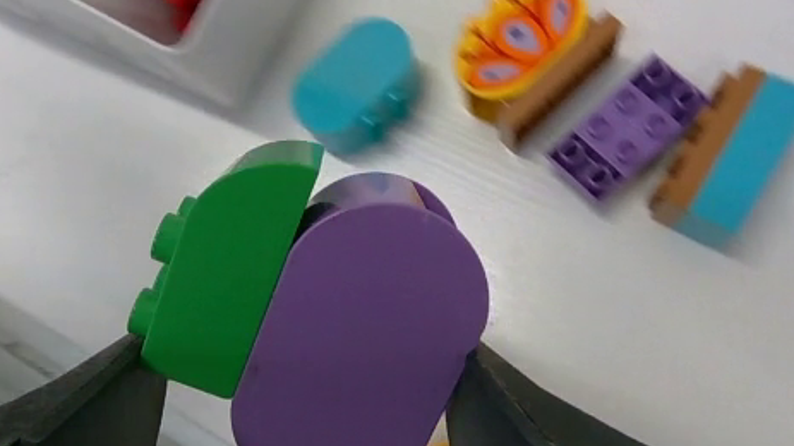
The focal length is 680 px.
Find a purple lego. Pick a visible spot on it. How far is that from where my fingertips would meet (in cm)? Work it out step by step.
Where the fingertips would meet: pixel (302, 346), depth ≈ 14.9 cm
Purple lego: pixel (650, 110), depth ≈ 28.2 cm
Ahead = object depth - fingertip depth = 28.2 - 14.9 = 13.3 cm
Right of the fingertips ≈ 14.2 cm
Down from the fingertips ≈ -8.2 cm
Straight-line distance = √(ahead² + right² + down²) = √(13.3² + 14.2² + (-8.2)²) = 21.1 cm
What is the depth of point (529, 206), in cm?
30.8
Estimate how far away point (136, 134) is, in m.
0.37
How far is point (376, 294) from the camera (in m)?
0.12
